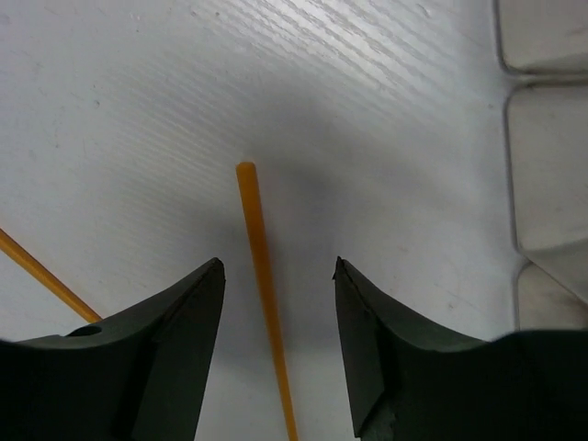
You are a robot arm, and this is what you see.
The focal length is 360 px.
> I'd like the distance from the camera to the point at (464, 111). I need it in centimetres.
14.1 cm or so.
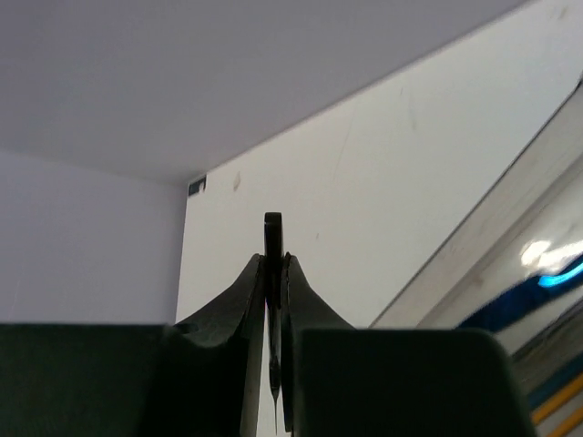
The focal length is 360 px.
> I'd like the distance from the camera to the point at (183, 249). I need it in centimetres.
85.5 cm or so.
